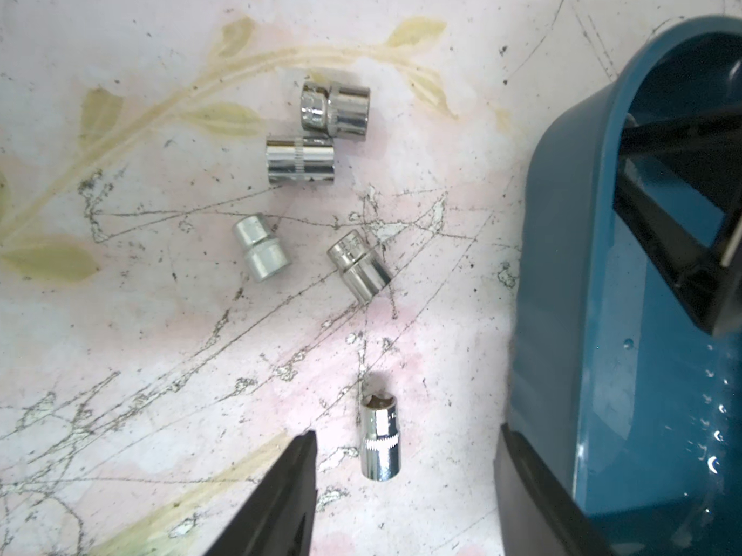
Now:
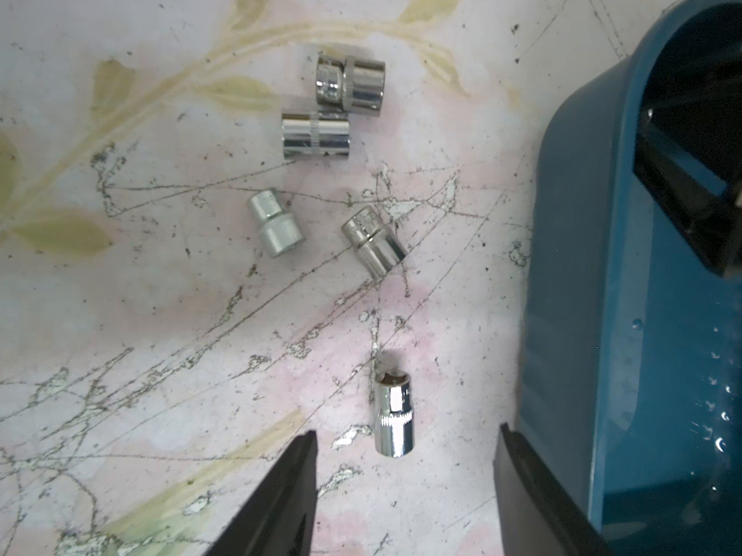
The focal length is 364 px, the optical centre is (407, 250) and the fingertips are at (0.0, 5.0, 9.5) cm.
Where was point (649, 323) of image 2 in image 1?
[643, 342]
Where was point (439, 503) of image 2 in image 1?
[427, 525]
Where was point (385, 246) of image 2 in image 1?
[371, 270]
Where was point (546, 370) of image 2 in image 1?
[531, 392]
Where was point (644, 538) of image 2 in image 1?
out of view
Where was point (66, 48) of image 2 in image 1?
[54, 78]
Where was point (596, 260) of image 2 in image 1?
[577, 290]
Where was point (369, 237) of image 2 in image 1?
[355, 261]
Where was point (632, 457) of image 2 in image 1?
[623, 477]
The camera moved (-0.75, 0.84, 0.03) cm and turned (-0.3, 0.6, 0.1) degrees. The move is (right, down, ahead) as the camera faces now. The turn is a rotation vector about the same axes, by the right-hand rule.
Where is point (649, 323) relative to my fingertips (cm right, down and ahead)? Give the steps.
Same point in image 1: (643, 342)
Lens distortion: small, but non-square pixels can throw off triangulation
Depth ~ 20.1 cm
Right of the camera ~ 13.4 cm
Down from the camera ~ 3.8 cm
Offset = (right, down, depth) - fingertips = (13.4, 3.8, 20.1) - (0.0, 5.0, 9.5) = (13.4, -1.2, 10.6) cm
Between the fingers? no
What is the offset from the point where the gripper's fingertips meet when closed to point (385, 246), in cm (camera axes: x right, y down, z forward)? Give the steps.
Same point in image 1: (371, 270)
Lens distortion: small
With the camera's turn undone = (371, 270) rotated by (0.3, -0.6, -0.1) degrees = (367, 268)
Parallax in y = 268 - 246 = 22 px
Pixels from centre = 268 - 250 = 18 px
Depth = (focal length * move down - pixels from centre * move ahead) / parallax = (364 * 0.84 - 18 * 0.03) / 22 = (305.76 - 0.54) / 22 = 305.22 / 22 = 13.9 cm
Right of the camera = (x - centre x) * depth / focal length = (385 - 407) * 13.9 / 364 = -0.8 cm
Down from the camera = (y - centre y) * depth / focal length = (246 - 250) * 13.9 / 364 = -0.2 cm
Offset = (right, down, depth) - fingertips = (-0.8, -0.2, 13.9) - (0.0, 5.0, 9.5) = (-0.8, -5.2, 4.4) cm
Between the fingers? no
